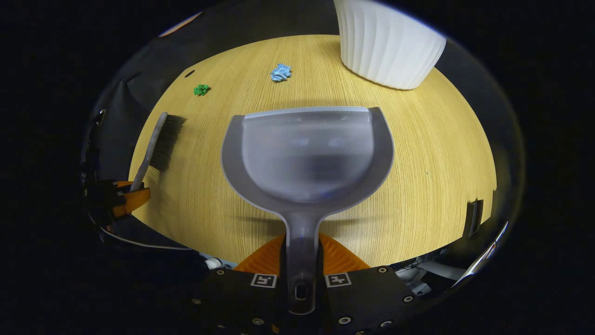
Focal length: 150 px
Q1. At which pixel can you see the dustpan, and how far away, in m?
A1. (307,153), 0.181 m

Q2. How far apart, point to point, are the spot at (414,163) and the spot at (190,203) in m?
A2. Estimated: 0.371 m.

